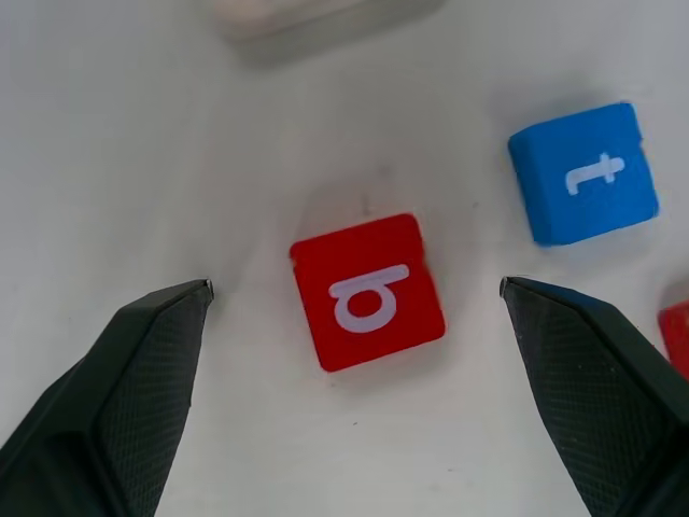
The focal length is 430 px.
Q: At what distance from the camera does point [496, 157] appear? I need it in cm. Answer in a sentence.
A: From where the picture was taken, point [496, 157] is about 11.3 centimetres away.
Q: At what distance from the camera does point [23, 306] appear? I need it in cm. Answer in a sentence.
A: From where the picture was taken, point [23, 306] is about 10.2 centimetres away.
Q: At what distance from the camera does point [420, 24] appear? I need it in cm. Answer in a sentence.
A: From where the picture was taken, point [420, 24] is about 10.9 centimetres away.
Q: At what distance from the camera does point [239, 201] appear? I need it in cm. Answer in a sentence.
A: From where the picture was taken, point [239, 201] is about 10.6 centimetres away.
